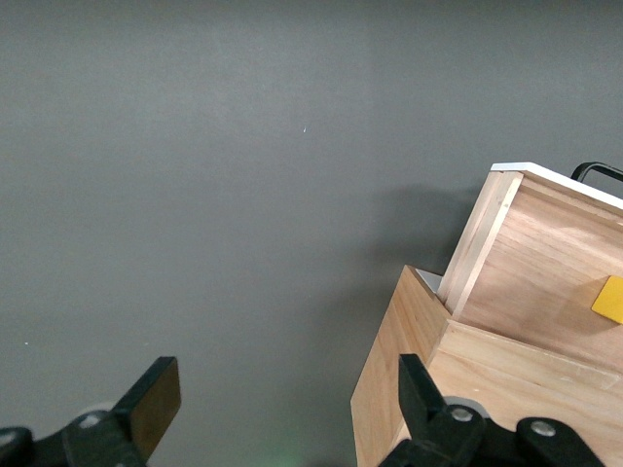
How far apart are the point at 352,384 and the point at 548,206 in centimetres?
40.7

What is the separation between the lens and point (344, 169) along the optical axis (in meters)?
0.556

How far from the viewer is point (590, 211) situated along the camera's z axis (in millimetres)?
414

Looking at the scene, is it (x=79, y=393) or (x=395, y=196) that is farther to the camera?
(x=79, y=393)

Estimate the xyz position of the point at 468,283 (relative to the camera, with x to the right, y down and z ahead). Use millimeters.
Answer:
(169, 50, 412)

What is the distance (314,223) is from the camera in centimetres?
57.5

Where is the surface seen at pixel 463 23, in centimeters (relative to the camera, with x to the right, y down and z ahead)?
(20.3, -29.1, 50.8)

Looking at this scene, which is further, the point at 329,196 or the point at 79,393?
the point at 79,393

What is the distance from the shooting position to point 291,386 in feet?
2.103

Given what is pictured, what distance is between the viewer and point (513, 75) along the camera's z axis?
1.708 ft

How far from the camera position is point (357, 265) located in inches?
23.18

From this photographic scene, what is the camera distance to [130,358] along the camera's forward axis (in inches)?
25.04

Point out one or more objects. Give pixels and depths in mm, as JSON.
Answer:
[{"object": "box", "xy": [387, 365], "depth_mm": 513}]

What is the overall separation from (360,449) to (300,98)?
0.495 metres

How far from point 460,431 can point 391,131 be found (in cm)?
49.3

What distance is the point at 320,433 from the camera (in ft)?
2.169

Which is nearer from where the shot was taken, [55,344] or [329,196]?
[329,196]

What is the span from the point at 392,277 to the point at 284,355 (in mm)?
221
